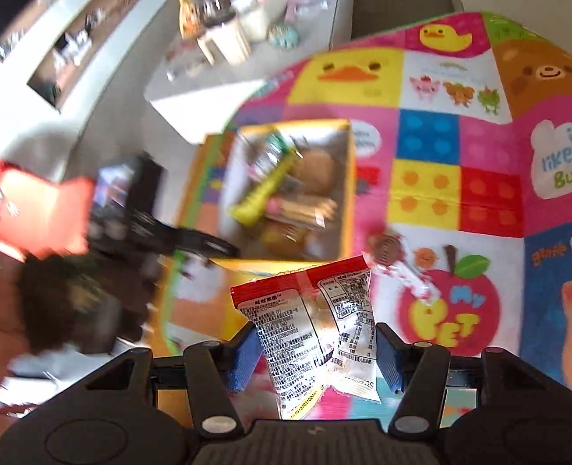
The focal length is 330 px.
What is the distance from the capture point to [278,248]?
398mm

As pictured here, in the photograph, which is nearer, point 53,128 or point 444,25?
point 444,25

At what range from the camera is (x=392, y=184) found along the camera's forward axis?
42.5 centimetres

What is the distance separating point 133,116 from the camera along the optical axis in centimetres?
156.5

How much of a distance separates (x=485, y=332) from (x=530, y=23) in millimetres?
831

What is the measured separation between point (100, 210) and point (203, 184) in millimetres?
268

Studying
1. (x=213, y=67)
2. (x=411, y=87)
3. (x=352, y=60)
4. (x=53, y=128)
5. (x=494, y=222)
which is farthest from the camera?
(x=53, y=128)

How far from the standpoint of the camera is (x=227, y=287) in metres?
0.449

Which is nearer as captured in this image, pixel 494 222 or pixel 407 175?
pixel 494 222

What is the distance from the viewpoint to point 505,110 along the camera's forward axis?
0.407 metres

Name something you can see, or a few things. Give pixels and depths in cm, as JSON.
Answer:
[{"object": "white low table", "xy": [241, 70], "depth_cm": 79.1}, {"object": "wrapped lollipop", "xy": [399, 258], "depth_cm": 38.8}]

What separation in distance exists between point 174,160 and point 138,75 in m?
0.929

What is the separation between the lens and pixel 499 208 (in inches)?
14.31

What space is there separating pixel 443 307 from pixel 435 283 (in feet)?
0.103

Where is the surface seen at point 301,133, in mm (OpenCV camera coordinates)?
(19, -131, 422)

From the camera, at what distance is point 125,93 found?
170.4 cm

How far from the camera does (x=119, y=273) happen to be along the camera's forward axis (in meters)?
0.262

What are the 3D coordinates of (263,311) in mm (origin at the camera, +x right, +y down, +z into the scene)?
(-9, 31, 125)
